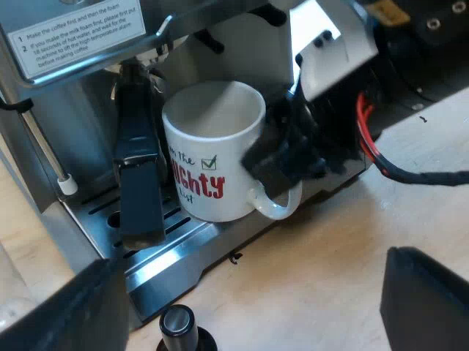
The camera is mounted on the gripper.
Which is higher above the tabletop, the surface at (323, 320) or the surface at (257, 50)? surface at (257, 50)
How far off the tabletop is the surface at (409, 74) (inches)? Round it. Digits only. 9
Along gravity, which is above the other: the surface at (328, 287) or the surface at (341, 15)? surface at (341, 15)
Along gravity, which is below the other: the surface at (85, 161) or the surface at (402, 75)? surface at (85, 161)
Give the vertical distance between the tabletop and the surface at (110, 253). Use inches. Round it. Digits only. 2
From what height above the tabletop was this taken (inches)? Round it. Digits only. 14
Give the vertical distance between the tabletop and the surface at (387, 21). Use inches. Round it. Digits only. 10
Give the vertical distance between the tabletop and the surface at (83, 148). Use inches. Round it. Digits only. 4
